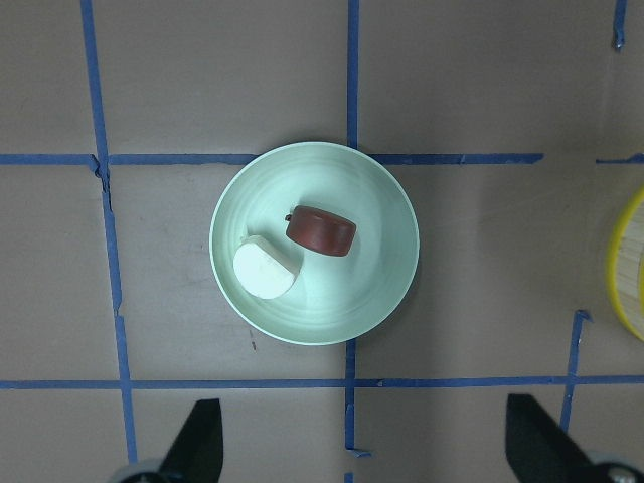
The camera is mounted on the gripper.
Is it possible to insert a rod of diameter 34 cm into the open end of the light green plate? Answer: No.
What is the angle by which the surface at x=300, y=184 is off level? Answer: 3 deg.
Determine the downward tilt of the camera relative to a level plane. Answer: 77 deg.
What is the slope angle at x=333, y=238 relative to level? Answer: 14 deg.
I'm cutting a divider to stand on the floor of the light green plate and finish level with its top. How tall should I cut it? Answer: 2 cm.
